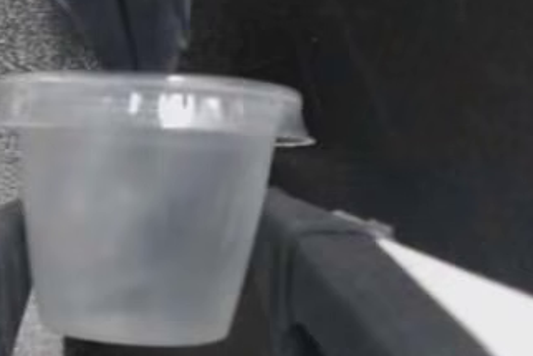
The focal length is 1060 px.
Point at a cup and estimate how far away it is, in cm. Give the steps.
Pixel: (138, 224)
Opposite edges: (152, 75), (152, 345)
Size in the image = 345 - 75 = 270 px
Physical size ≈ 2.8 cm
Distance = focal length · physical size / size in the image = 1060 · 2.8 / 270 = 11.0 cm
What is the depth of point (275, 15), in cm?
16.8
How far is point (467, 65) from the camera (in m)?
0.154
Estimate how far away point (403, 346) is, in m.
0.076
